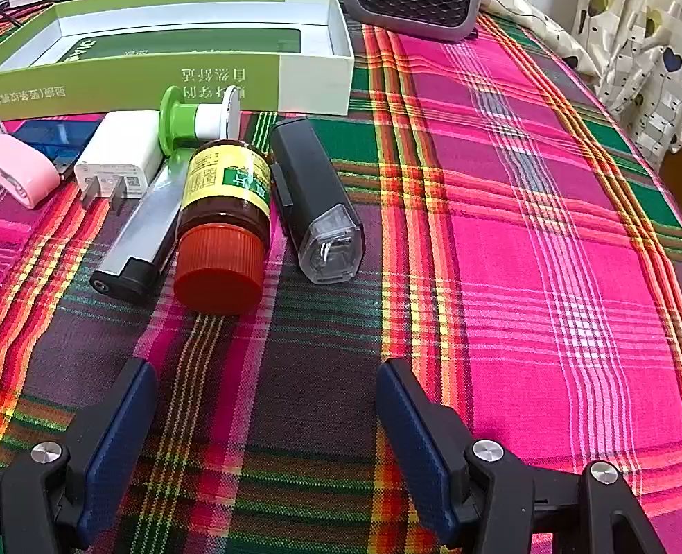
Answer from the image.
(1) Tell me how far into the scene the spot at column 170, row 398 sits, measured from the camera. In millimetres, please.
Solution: 114 mm.
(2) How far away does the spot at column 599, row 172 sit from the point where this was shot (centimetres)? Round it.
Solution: 23 cm.
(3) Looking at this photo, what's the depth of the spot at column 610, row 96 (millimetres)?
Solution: 615 mm.
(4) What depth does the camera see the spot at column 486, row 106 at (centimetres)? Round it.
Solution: 25 cm.
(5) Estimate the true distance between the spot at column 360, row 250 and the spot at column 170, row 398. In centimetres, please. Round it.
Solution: 8 cm.
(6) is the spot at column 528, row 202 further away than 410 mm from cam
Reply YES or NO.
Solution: NO.
